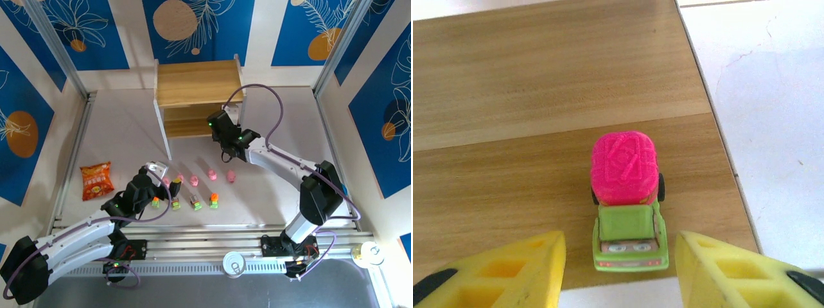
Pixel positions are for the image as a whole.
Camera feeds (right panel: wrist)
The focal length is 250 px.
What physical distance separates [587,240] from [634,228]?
33 mm

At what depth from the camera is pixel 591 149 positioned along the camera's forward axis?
134 mm

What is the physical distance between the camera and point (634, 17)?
0.178 meters

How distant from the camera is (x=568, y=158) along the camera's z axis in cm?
13.3

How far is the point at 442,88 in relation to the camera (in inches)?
6.38

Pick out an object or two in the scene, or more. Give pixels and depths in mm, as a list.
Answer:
- toy car [629, 205]: 92 mm

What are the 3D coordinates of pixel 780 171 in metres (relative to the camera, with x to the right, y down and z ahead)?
(0.188, 0.020, 0.288)

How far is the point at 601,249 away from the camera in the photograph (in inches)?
3.71

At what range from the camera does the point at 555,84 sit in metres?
0.156

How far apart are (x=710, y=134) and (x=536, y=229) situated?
10.0 cm

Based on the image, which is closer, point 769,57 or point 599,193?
point 599,193

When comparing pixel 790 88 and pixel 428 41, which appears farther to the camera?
pixel 790 88

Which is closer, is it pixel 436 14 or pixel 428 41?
pixel 428 41

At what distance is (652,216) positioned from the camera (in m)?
0.093

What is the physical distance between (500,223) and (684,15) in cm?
42.3

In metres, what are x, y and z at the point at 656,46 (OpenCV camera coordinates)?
(0.026, -0.069, 0.163)

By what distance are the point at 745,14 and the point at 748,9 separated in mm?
14

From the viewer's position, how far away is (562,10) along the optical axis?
18.8 centimetres
